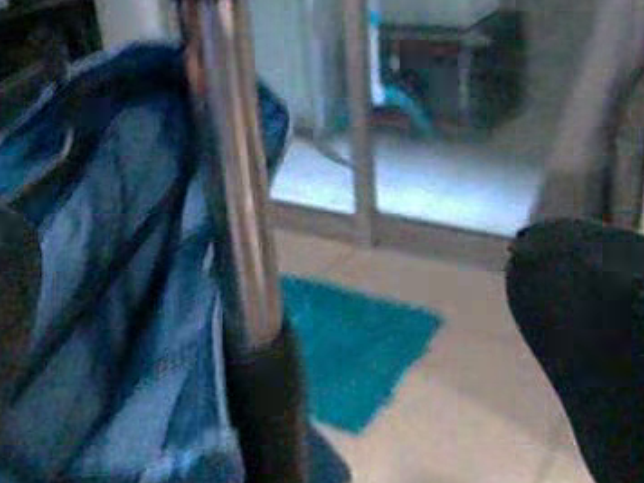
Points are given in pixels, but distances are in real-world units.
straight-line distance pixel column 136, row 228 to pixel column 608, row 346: 20.0cm
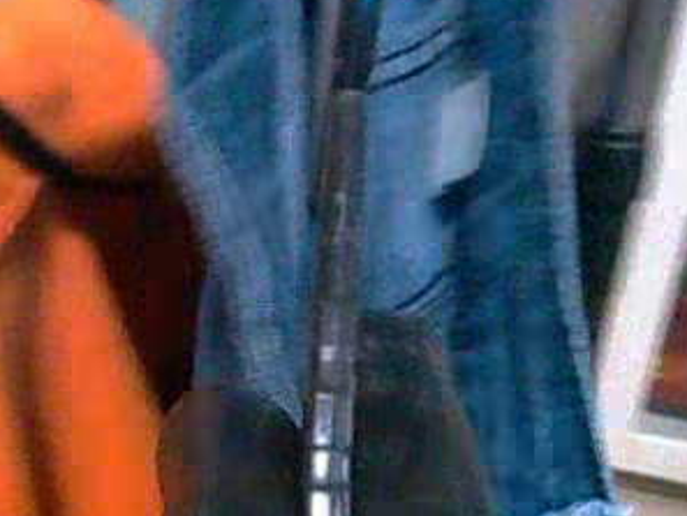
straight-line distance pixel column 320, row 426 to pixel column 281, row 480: 0.5cm
